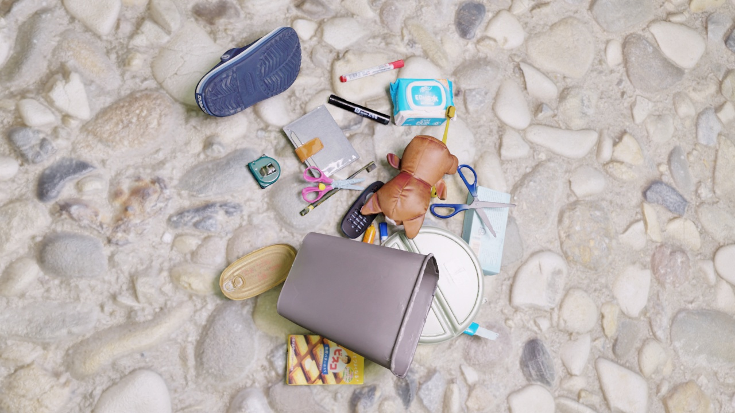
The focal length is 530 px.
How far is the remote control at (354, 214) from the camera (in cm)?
103.5
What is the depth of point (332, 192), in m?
1.03
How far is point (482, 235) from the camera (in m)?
1.06
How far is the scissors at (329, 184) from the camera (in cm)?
101.7
